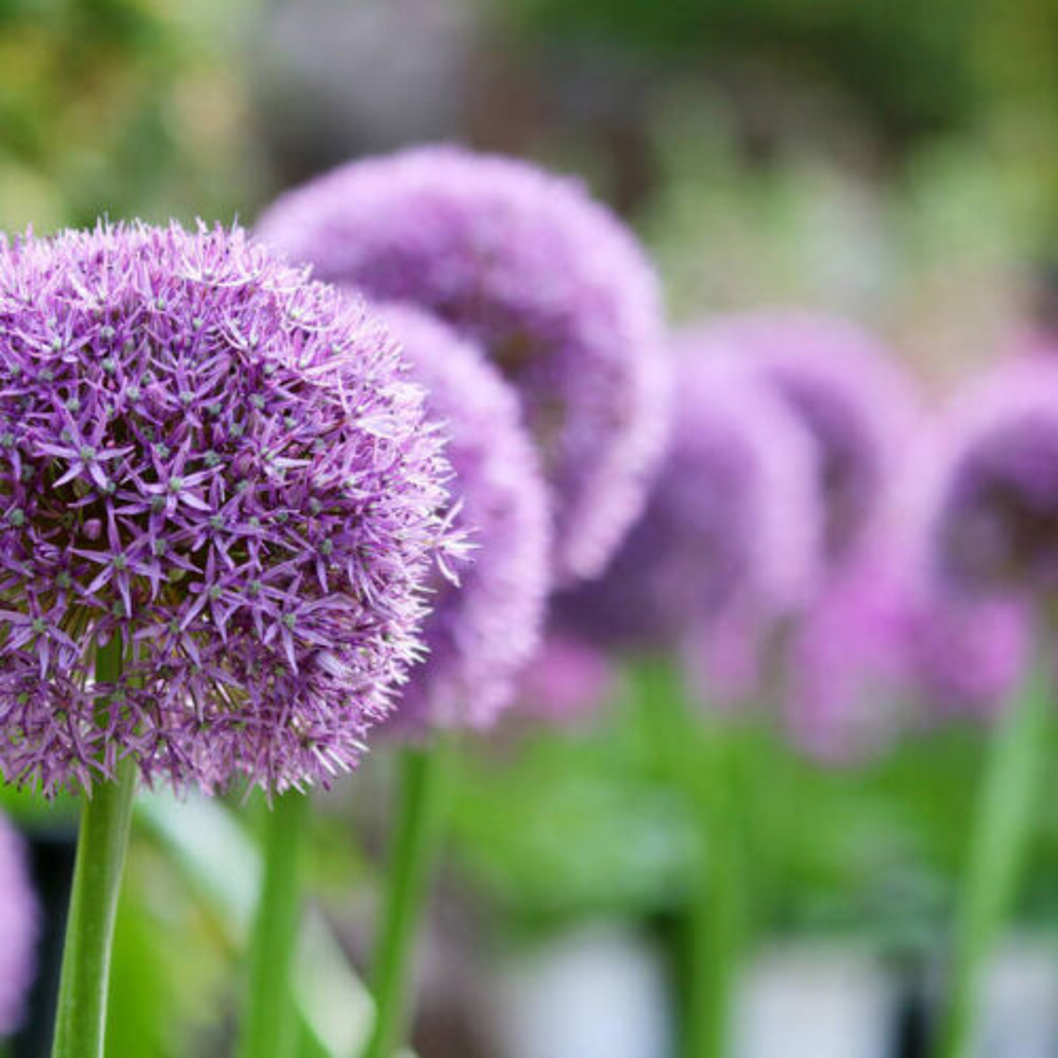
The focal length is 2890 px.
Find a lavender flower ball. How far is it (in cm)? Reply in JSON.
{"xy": [513, 312], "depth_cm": 75.6}
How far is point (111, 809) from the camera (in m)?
0.592
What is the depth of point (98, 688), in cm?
57.5
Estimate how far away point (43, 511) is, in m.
0.575
